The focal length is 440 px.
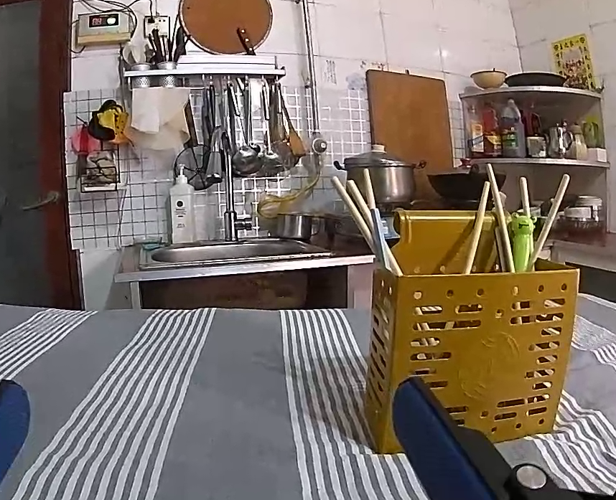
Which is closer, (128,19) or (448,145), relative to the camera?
(128,19)

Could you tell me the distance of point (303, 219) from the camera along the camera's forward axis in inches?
63.21

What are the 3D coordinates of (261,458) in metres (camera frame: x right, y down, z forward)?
(-0.026, 0.141, 0.277)

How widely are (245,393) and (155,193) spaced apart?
130.0 cm

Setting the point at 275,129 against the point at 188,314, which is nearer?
the point at 188,314

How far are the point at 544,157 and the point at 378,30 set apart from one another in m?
0.930

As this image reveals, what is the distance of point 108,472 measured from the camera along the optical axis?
240 mm

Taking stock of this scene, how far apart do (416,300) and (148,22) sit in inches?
62.27

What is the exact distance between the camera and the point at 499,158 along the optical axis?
1.894 meters

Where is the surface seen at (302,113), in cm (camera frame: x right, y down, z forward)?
(-0.7, -53.5, 169.6)

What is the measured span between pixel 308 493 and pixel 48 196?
1.519 meters

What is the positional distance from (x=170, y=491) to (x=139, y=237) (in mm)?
1408

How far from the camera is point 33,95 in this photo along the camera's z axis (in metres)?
1.331

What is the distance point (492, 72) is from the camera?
5.926 feet

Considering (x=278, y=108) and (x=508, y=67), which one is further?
(x=508, y=67)

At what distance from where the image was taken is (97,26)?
52.81 inches

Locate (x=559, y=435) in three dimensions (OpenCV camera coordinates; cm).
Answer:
(20.6, 13.8, 28.5)

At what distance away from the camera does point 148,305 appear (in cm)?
110.4

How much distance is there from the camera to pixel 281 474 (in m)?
0.259

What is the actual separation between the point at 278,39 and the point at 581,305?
147.4 centimetres

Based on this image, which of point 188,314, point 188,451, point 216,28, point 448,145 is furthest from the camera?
point 448,145

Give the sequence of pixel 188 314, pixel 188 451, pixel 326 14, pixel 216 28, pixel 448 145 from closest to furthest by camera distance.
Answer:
pixel 188 451
pixel 188 314
pixel 216 28
pixel 326 14
pixel 448 145

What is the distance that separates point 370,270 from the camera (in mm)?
1231
